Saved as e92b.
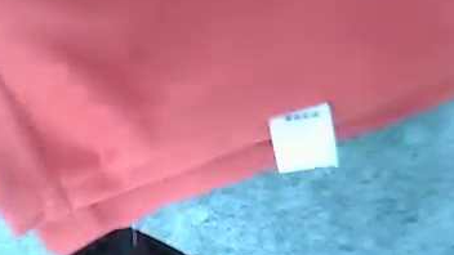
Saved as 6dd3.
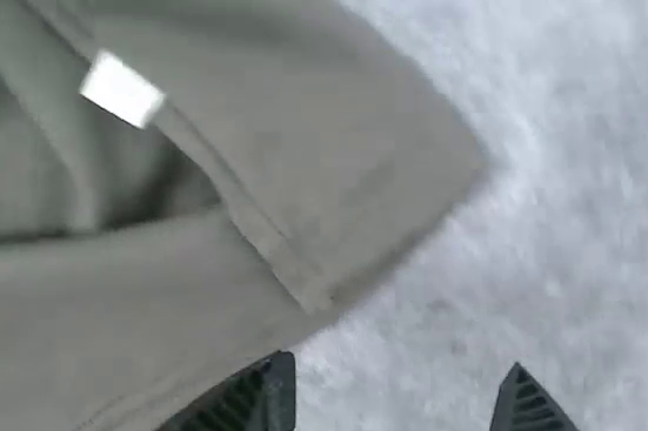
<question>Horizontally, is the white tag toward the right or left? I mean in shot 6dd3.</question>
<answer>Left</answer>
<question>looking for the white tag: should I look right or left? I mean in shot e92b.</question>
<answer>Right</answer>
